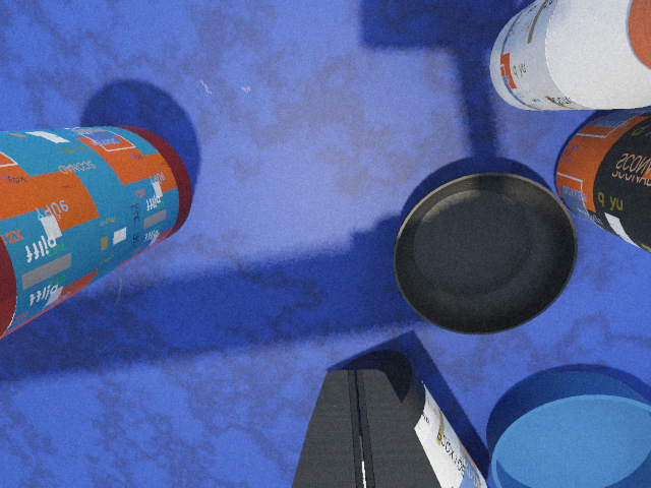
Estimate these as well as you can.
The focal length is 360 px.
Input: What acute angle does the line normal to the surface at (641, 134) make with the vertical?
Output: 90 degrees
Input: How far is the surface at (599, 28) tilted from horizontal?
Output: 65 degrees
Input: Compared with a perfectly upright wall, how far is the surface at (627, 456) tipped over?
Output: 90 degrees
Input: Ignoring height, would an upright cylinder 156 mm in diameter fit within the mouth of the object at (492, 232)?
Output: no
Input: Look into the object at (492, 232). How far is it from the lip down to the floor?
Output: 20 mm
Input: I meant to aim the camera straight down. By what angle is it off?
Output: 21 degrees
